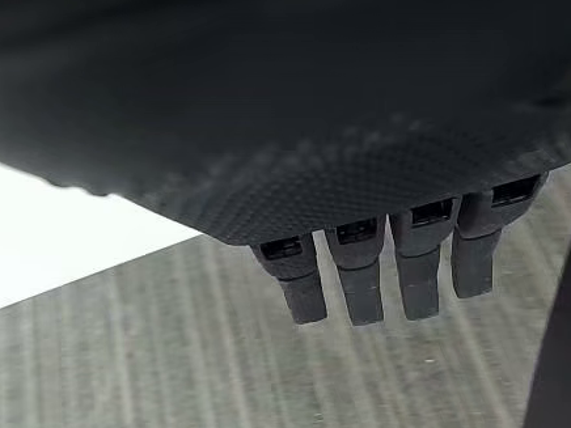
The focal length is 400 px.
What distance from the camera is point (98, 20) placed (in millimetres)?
48

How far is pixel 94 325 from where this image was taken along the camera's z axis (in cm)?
60.7

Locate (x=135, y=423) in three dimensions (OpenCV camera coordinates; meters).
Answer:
(-0.206, 0.290, 0.553)

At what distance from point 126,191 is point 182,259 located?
549 millimetres

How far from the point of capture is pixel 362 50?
5.3 cm

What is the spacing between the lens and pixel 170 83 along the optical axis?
0.181ft

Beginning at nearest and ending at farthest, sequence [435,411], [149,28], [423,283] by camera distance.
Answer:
[149,28], [423,283], [435,411]

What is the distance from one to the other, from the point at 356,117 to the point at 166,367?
58.1cm

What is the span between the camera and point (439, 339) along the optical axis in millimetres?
483

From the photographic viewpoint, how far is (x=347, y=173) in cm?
6.9

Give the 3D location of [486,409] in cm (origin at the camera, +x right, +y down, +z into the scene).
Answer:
(25.0, 24.3, 45.1)

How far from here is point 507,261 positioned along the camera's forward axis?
1.614 feet

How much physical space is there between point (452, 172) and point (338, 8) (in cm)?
3.7

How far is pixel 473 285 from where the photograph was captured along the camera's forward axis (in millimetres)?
126

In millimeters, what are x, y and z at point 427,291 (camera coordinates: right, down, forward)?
(47, 25, 125)

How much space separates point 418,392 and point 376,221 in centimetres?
46.0

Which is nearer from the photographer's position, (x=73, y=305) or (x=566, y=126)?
(x=566, y=126)

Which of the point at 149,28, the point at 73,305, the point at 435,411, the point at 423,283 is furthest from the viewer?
the point at 73,305

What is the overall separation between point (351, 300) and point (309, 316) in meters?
0.016

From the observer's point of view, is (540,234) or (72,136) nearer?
(72,136)

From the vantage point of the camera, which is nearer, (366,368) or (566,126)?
(566,126)

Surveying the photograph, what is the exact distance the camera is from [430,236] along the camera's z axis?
0.104 metres
